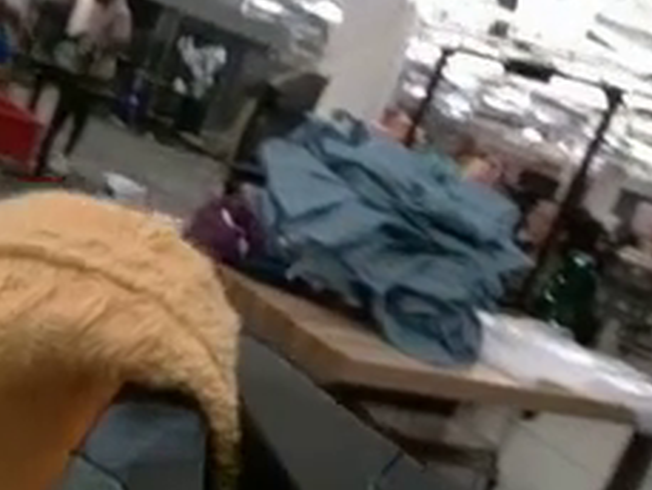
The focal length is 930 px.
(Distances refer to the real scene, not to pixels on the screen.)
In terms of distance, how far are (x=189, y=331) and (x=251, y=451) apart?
19 mm

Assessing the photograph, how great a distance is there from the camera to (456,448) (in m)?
2.866

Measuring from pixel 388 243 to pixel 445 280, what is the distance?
0.154 m

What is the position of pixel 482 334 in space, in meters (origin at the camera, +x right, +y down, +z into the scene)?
(0.319, 0.192, 2.110)

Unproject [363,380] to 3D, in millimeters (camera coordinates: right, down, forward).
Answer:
(55, 234, 1658)

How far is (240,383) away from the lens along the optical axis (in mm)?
90

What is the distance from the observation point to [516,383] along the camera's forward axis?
2.041 meters

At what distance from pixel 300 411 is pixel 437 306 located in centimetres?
190.5

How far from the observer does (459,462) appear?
287.2 cm

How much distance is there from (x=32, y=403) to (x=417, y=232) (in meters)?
1.948

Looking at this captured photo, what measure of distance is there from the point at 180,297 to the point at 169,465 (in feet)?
0.093

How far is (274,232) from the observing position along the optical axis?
191.1 cm

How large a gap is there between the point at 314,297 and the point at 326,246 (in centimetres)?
11.4

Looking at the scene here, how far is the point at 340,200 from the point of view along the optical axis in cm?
197.1

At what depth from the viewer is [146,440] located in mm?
76

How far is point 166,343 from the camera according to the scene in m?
0.092

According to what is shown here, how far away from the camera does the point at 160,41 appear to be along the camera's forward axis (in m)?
5.517

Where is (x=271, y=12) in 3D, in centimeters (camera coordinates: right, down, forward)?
(-34.9, -143.3, 576.2)
